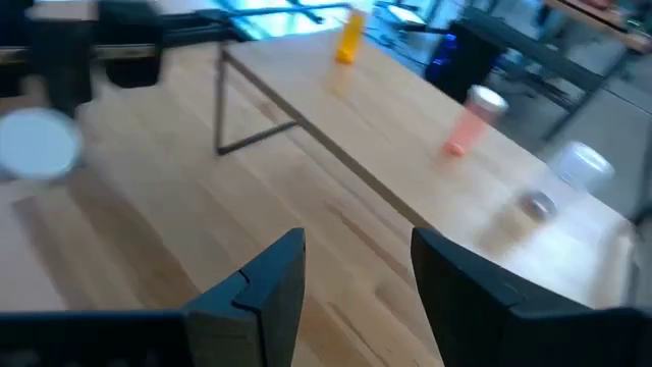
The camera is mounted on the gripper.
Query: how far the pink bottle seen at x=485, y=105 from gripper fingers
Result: Approximately 22 cm.
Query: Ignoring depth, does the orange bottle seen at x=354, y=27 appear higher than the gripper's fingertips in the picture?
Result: Yes.
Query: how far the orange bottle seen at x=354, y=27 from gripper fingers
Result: Approximately 31 cm.
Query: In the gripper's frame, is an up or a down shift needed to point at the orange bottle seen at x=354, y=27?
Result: Up.
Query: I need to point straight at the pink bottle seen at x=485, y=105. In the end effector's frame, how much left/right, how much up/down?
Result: Right: 12 cm / up: 2 cm.
